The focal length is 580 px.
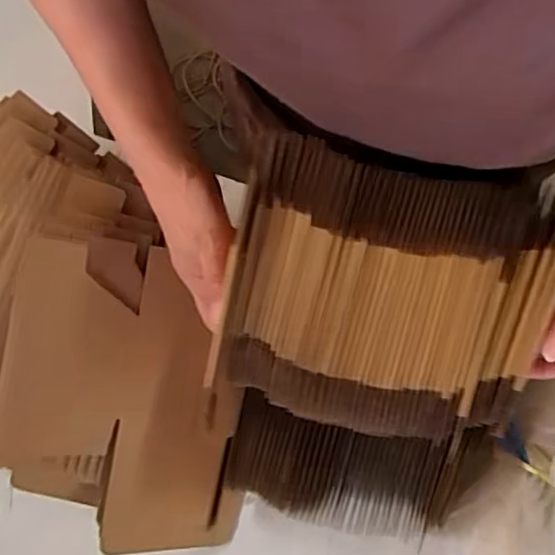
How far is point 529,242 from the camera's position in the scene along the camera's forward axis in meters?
0.353

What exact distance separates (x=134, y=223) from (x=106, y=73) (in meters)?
0.158

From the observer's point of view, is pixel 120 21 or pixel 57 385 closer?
pixel 120 21

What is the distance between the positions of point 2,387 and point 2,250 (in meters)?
0.126

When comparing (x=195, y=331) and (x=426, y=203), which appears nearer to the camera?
(x=426, y=203)

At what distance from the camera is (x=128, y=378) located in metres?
0.520

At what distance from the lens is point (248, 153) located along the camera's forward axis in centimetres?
56.0

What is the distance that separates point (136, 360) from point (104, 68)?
9.57 inches

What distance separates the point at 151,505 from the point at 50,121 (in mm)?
367

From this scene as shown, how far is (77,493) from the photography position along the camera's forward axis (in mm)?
565

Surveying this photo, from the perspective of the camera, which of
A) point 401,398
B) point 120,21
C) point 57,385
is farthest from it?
point 57,385

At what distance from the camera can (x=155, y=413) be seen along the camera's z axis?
0.526 m

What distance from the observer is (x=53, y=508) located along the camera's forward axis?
1.941ft

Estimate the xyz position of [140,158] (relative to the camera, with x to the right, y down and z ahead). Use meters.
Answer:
(-0.089, -0.082, 0.412)

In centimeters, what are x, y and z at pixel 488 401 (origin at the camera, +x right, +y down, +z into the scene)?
(13.2, 7.7, 34.2)

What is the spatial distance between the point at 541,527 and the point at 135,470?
0.335m

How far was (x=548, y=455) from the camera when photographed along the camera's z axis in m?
0.435

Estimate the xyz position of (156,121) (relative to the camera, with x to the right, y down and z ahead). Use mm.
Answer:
(-78, -106, 407)

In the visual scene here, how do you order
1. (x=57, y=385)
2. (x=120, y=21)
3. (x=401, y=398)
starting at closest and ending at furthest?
(x=401, y=398)
(x=120, y=21)
(x=57, y=385)

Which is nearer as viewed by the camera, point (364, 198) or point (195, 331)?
point (364, 198)

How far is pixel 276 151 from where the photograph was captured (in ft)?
1.301

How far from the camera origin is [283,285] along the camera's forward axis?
0.380m

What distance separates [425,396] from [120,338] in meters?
0.280
